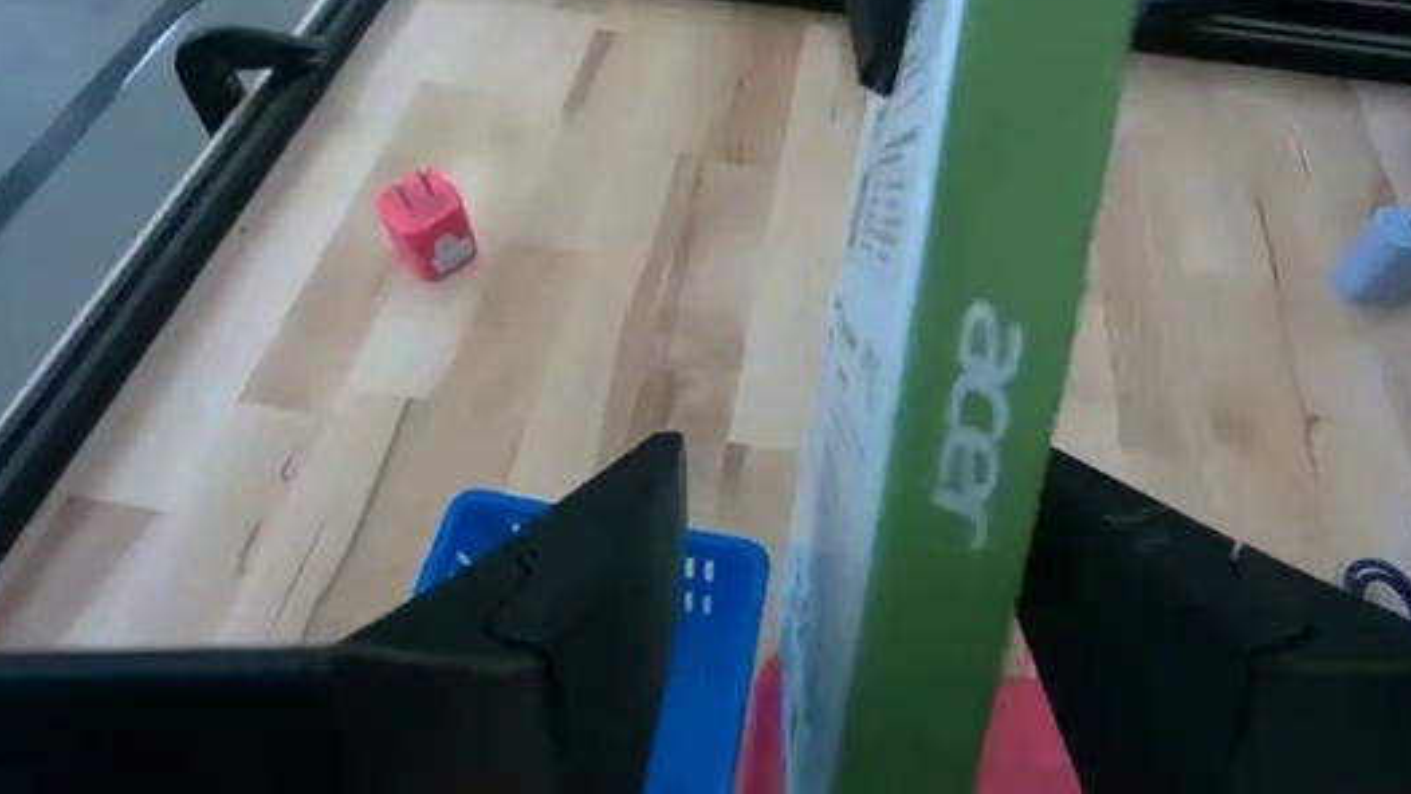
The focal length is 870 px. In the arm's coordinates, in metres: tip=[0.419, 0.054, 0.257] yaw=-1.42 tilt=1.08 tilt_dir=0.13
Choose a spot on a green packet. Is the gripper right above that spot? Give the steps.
Green packet: at (991, 127)
Spot straight below the gripper: (843, 473)
Offset right in the image: about 0.006 m
Offset up in the image: about 0.001 m
Image right, in the arm's axes = (cos(yaw), sin(yaw)) = (cos(-1.42), sin(-1.42)) = (0.150, -0.989)
Image up, in the arm's axes = (-sin(yaw), cos(yaw)) = (0.989, 0.150)
Move = offset right * image right + offset up * image up = 0.006 * (0.150, -0.989) + 0.001 * (0.989, 0.150) = (0.002, -0.006) m
Goal = tip + move = (0.419, 0.054) + (0.002, -0.006) = (0.421, 0.048) m
Length of the move = sqrt(0.002^2 + (-0.006)^2) = 0.006 m
Lined up (within 0.02 m)? 0.006 < 0.02, so yes
